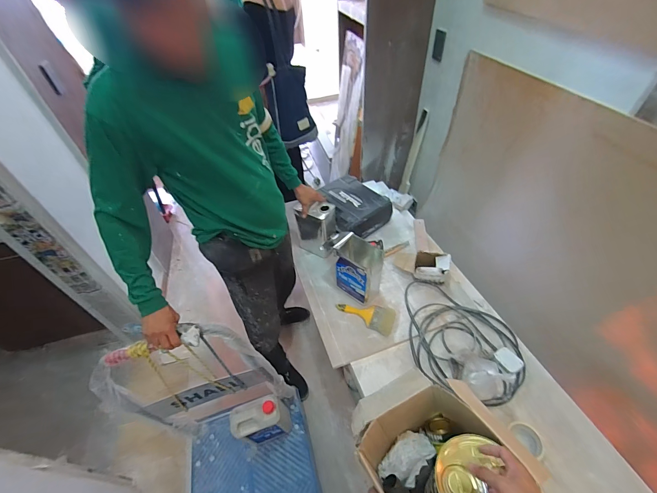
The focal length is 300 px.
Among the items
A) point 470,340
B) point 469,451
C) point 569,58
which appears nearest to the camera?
point 469,451

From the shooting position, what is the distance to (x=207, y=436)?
1.257m

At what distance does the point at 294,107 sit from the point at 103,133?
1012 millimetres

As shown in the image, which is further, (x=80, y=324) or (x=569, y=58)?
(x=80, y=324)

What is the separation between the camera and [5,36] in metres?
1.018

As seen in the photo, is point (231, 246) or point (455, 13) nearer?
point (231, 246)

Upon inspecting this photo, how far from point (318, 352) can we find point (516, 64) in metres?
1.455

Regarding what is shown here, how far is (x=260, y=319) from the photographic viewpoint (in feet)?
3.790

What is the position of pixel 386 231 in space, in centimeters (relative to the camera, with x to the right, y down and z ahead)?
(28.6, -7.6, 147.6)

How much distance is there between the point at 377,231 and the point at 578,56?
0.890m

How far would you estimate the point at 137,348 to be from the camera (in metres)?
0.824

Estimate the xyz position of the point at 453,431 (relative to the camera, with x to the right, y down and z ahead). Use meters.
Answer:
(0.320, 0.472, 0.772)

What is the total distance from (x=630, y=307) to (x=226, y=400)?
1634 millimetres

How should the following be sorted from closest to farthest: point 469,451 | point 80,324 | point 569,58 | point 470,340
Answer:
point 469,451, point 569,58, point 470,340, point 80,324

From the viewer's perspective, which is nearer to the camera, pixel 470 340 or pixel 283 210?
pixel 283 210

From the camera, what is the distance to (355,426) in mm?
715

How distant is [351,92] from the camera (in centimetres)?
160.8

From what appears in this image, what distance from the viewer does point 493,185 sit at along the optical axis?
1.219 meters

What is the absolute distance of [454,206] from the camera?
4.773 feet

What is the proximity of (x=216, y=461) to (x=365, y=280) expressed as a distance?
0.937m

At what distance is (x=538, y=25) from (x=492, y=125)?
323 millimetres

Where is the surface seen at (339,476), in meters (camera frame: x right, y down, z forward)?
(0.047, 0.966, 1.268)

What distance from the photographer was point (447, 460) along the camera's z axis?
0.587 m
